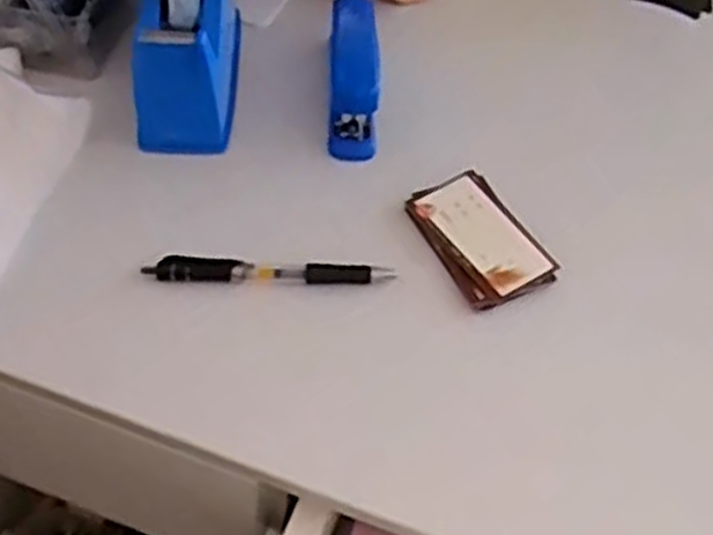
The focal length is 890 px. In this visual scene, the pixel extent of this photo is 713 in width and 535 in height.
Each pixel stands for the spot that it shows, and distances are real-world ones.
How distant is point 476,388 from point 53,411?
29.4 cm

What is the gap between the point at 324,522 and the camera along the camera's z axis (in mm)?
462

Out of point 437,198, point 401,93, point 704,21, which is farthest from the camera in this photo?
point 704,21

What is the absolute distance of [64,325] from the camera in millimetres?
494

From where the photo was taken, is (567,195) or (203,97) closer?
(203,97)

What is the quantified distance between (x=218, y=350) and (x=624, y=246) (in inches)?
11.67

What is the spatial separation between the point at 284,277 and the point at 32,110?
190 mm

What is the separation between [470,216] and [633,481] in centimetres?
25.0

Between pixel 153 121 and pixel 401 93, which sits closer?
pixel 153 121

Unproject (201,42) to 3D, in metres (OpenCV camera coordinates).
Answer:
(-0.090, -0.131, 0.522)

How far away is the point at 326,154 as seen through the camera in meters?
0.58

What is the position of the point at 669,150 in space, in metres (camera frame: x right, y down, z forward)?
(0.218, -0.081, 0.622)

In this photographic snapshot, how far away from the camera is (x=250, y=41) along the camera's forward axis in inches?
25.03

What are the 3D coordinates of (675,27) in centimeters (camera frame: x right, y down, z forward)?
(24.2, -18.2, 68.0)

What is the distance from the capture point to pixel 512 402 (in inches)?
25.38

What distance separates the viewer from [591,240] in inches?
24.61

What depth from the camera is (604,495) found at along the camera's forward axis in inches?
25.36

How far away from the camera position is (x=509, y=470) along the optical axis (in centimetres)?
64.8

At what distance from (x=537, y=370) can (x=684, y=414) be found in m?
0.11

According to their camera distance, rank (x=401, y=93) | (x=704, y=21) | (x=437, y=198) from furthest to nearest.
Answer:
(x=704, y=21)
(x=401, y=93)
(x=437, y=198)

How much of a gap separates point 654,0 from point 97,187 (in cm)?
44.8

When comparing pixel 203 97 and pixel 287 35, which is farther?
pixel 287 35

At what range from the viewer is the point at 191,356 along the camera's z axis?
1.677 feet
